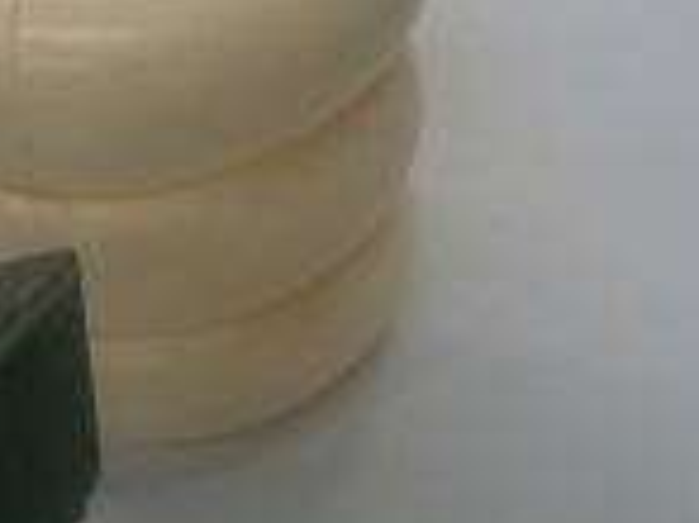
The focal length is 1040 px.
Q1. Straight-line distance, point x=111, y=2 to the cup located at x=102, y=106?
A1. Just about 1.3 cm.

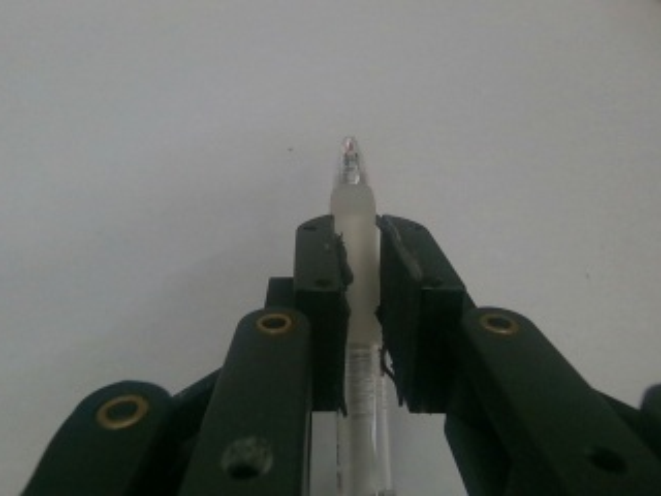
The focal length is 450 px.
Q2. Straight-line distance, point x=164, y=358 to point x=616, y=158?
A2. Just about 18.9 cm.

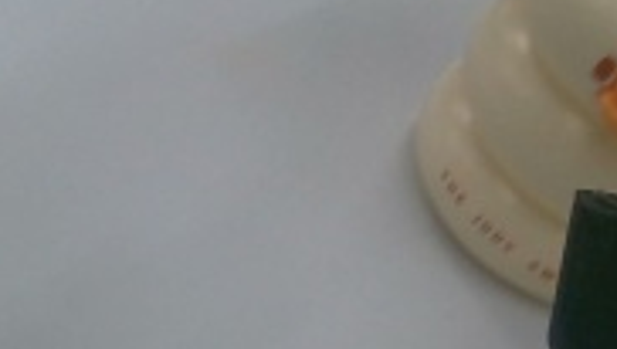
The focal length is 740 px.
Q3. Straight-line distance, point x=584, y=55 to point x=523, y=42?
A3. Just about 2.4 cm.

